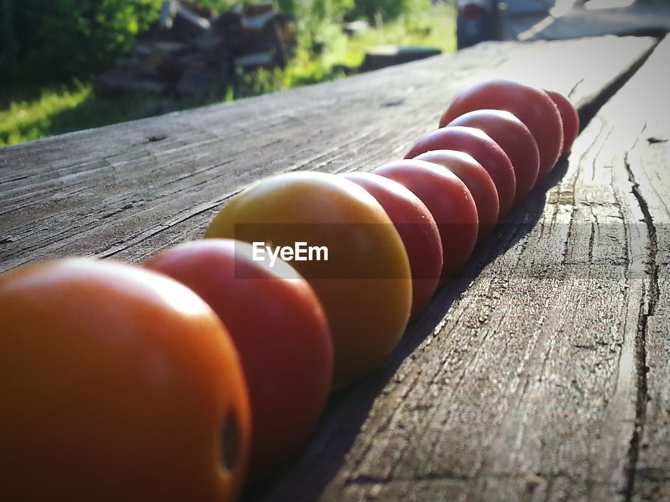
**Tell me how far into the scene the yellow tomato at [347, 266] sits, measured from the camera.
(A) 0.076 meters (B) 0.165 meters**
B

